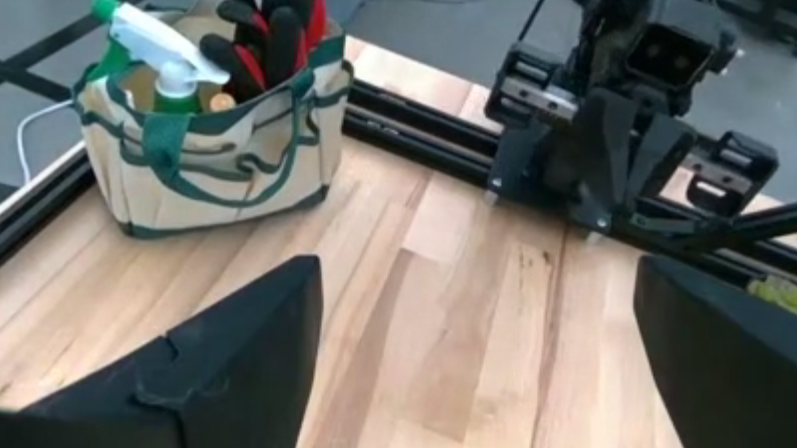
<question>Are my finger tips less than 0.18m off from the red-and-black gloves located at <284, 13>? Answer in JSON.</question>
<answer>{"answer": false}</answer>
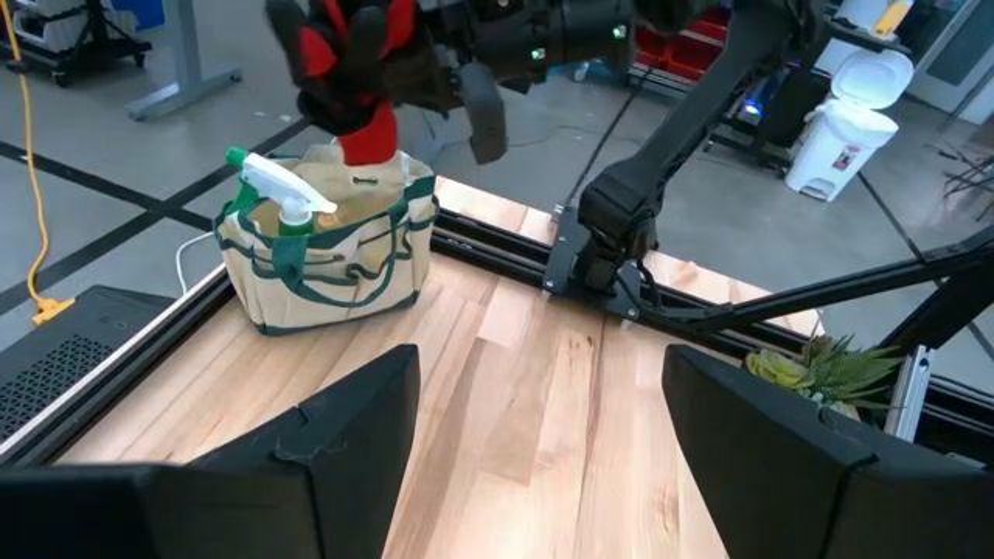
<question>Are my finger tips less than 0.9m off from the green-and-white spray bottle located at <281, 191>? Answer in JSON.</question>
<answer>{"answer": true}</answer>
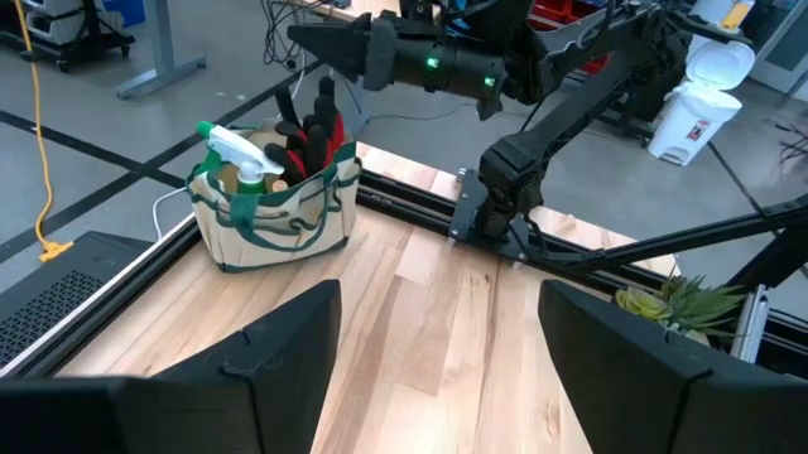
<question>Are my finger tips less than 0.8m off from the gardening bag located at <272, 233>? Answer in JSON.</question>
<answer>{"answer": true}</answer>
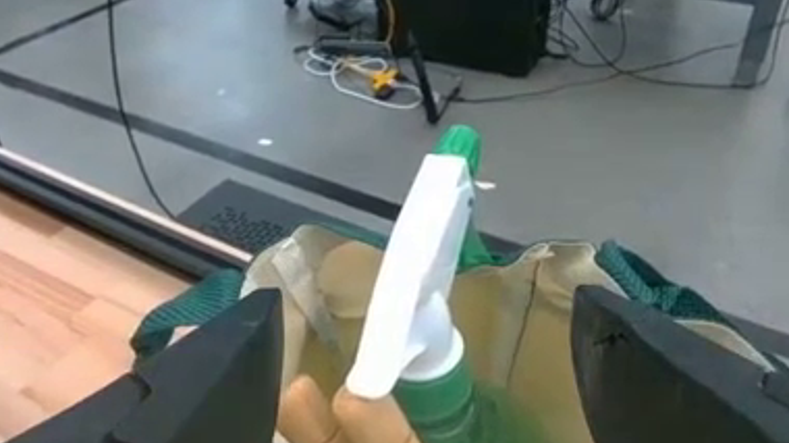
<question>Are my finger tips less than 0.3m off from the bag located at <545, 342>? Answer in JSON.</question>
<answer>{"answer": true}</answer>
